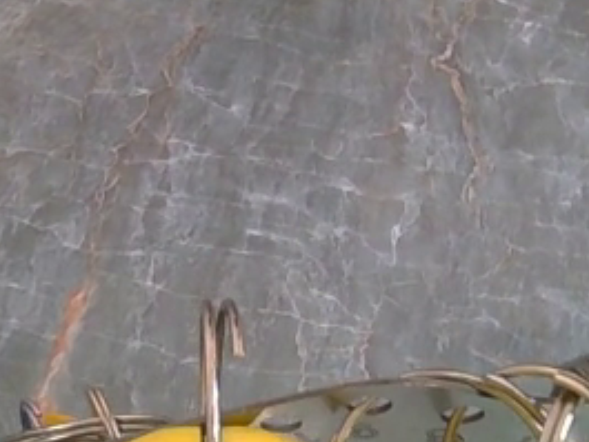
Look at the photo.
**Question:** Range to pixel <487, 47>?
a: 33.0 centimetres
b: 76.2 centimetres
c: 50.1 centimetres
**Answer:** a: 33.0 centimetres

**Question:** Which is farther out, pixel <303, 380> or pixel <470, 221>?
a: pixel <470, 221>
b: pixel <303, 380>
**Answer:** a: pixel <470, 221>

**Question:** quick q: pixel <94, 156> farther from cam than pixel <330, 7>?
a: Yes
b: No
**Answer:** b: No

**Question:** Please tell me the depth of pixel <358, 34> as seen from the camera.
a: 66.9 centimetres
b: 32.2 centimetres
**Answer:** b: 32.2 centimetres

**Question:** What is the distance between the camera and pixel <47, 9>?
a: 49.7 centimetres
b: 30.2 centimetres
c: 134.1 centimetres
d: 81.6 centimetres
**Answer:** b: 30.2 centimetres

**Question:** Estimate the real-world distance between pixel <358, 34> and pixel <487, 47>.
a: 2.4 centimetres
b: 4.9 centimetres
**Answer:** b: 4.9 centimetres

